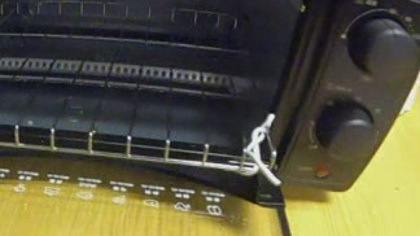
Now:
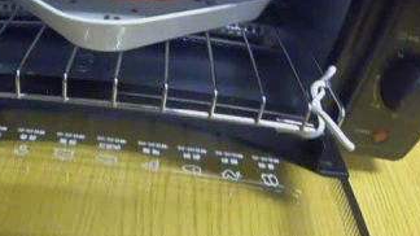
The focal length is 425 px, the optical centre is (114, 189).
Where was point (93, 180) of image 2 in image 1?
[78, 213]
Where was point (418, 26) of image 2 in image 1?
[343, 76]
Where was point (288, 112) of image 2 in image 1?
[235, 154]
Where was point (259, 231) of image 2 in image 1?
out of view
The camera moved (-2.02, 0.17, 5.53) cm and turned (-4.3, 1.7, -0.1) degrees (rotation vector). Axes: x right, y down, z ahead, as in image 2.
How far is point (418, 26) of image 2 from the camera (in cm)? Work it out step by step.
In image 1: (343, 76)
Lens distortion: too large to triangulate
Depth by eye ~ 14.5 cm
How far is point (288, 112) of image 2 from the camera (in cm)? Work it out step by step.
In image 1: (235, 154)
Lens distortion: too large to triangulate
Depth by eye ~ 18.6 cm
